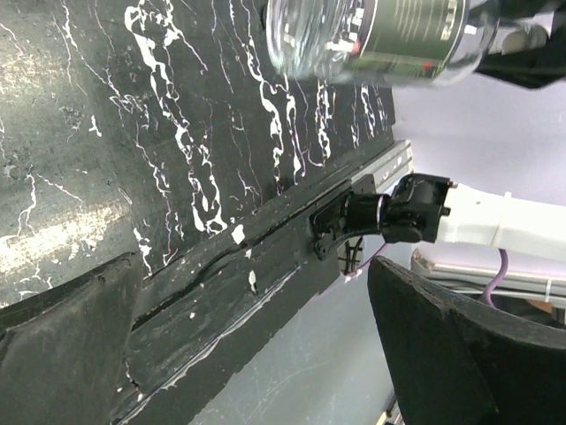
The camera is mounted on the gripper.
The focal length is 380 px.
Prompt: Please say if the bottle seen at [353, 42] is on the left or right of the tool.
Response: Right, judging by the image.

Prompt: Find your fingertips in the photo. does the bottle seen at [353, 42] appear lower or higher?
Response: The bottle seen at [353, 42] is higher in the photo.

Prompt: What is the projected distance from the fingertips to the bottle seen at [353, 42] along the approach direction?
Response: 15.7cm in the pointing direction.

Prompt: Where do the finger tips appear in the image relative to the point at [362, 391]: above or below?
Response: In the image, the finger tips are above the point at [362, 391].

